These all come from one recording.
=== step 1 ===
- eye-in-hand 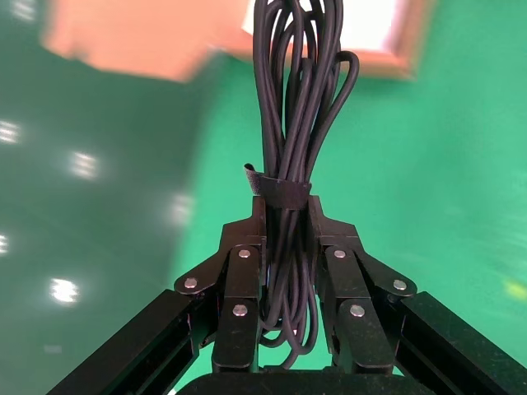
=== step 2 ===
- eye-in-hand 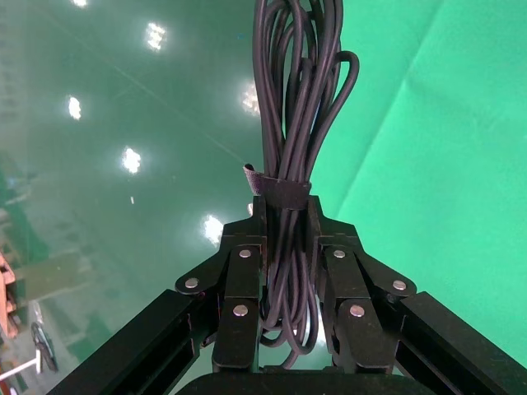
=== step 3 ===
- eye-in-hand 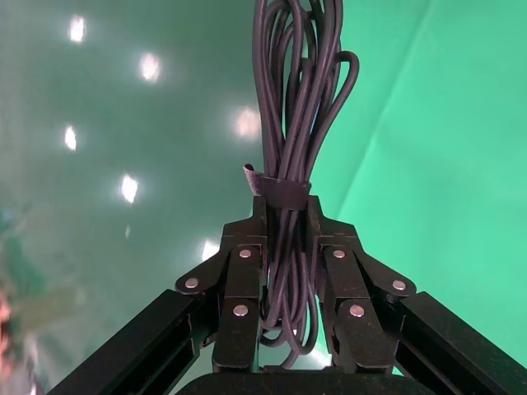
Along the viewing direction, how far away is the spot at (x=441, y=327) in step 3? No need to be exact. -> 0.09 meters
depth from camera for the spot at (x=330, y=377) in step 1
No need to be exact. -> 0.07 meters
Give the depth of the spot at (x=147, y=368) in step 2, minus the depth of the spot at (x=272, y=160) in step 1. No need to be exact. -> -0.06 meters
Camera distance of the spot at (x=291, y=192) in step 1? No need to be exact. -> 0.14 meters
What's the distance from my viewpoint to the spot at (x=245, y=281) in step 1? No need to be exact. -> 0.10 meters
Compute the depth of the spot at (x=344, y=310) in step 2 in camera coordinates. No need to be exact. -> 0.09 meters
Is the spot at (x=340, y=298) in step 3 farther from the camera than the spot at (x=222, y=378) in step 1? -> yes
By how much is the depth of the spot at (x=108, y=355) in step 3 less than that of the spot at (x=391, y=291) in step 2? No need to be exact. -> 0.02 meters
